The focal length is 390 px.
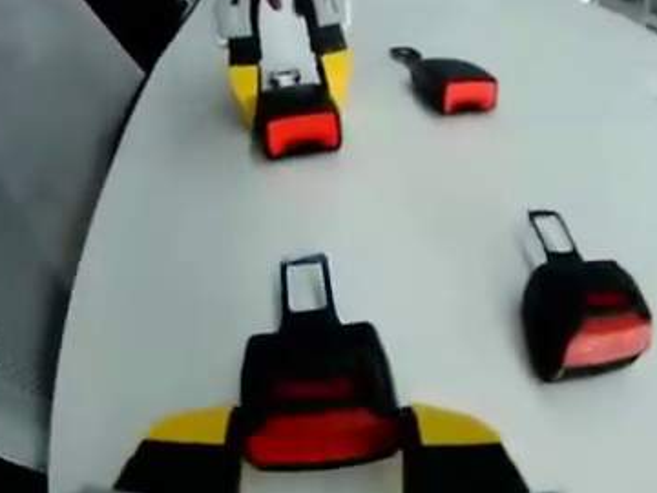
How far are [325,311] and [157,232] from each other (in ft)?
0.362

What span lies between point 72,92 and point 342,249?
11.52 inches

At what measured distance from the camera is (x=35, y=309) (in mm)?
171

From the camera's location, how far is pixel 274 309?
0.160m

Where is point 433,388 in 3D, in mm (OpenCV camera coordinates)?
(39, 52, 130)

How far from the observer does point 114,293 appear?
0.171 meters

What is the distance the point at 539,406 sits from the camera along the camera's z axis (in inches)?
4.68

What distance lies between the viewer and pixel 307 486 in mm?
108

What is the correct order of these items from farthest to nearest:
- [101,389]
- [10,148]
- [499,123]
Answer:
[499,123]
[10,148]
[101,389]

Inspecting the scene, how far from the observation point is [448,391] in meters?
0.128

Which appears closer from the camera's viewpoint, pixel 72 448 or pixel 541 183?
pixel 72 448

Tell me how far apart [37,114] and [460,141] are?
12.53 inches

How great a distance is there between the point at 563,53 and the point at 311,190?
16.82 inches

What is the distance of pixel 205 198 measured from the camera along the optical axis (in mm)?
217

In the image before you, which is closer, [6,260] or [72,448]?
[72,448]

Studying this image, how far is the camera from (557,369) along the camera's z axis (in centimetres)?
11.5

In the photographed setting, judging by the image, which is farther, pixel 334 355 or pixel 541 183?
pixel 541 183

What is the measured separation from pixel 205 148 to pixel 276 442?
213mm

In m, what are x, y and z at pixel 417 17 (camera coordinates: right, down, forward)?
(0.137, -0.343, 0.492)

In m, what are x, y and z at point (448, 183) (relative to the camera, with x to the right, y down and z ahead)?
(0.068, -0.036, 0.210)

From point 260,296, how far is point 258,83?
15.9 cm

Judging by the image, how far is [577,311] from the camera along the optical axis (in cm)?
11.4

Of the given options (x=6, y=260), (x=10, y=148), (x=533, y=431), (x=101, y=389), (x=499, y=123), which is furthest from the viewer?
(x=499, y=123)
